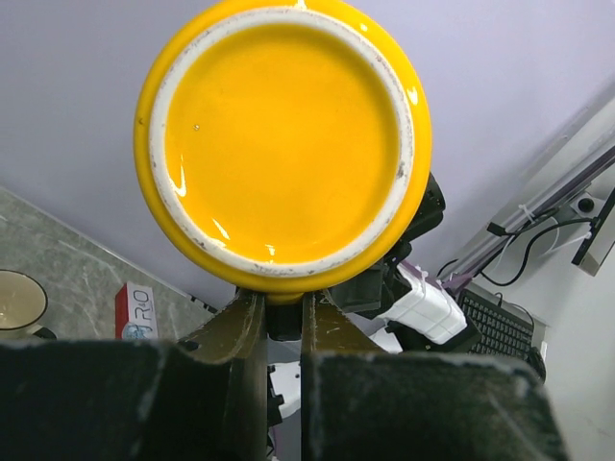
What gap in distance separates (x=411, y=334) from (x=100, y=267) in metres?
0.545

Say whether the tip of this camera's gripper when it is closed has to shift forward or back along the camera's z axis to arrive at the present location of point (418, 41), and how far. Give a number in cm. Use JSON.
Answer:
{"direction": "forward", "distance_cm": 46.0}

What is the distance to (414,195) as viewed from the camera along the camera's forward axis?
0.108 meters

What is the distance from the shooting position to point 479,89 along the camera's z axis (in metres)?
0.650

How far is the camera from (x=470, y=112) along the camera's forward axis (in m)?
0.668

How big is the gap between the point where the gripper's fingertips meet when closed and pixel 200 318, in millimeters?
649

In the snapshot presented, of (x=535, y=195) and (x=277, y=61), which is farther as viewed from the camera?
(x=535, y=195)

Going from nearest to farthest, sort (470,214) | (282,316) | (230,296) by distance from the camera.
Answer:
1. (282,316)
2. (470,214)
3. (230,296)

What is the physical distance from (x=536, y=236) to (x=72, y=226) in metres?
0.818

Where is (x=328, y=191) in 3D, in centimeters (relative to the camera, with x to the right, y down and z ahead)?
(0.6, -1.2, 10.7)

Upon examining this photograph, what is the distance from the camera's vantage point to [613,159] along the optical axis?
617 millimetres

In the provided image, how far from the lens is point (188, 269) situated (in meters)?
0.790

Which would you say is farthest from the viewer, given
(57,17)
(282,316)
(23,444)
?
(57,17)

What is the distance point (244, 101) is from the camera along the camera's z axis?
0.104 m

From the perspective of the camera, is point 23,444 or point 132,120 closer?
point 23,444

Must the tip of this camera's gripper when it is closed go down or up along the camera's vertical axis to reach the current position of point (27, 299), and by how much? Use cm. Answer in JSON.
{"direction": "down", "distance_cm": 6.7}

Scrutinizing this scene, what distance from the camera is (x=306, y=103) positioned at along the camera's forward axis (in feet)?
0.341

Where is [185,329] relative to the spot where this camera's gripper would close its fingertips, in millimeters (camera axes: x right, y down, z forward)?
(-219, 163, 551)

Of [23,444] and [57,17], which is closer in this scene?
[23,444]

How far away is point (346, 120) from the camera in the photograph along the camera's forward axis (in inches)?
4.12

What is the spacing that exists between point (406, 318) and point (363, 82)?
0.393 meters

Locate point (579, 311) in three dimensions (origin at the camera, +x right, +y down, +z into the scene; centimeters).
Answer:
(68.2, 19.6, 92.6)

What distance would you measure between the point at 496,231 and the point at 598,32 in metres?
0.373

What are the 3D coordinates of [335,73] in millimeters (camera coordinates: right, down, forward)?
(8, -44, 102)

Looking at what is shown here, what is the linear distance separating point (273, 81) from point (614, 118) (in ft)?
2.692

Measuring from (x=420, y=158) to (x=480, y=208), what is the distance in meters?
0.732

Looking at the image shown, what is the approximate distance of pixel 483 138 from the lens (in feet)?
2.269
